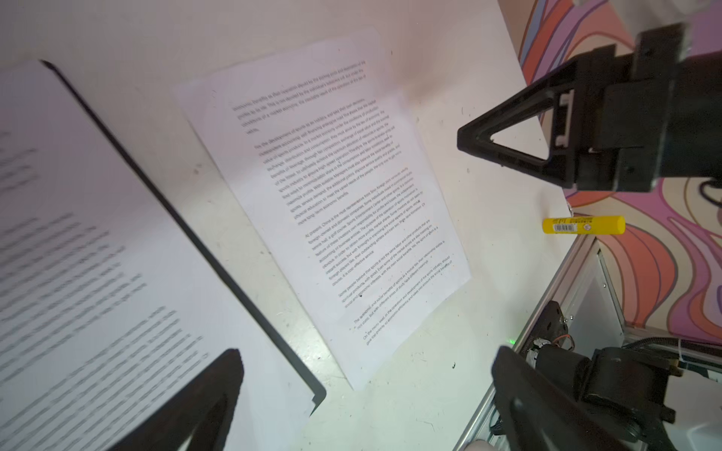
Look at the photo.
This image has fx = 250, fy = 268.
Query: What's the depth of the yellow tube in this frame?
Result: 15.0 inches
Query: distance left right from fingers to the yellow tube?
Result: Right: 13.2 inches
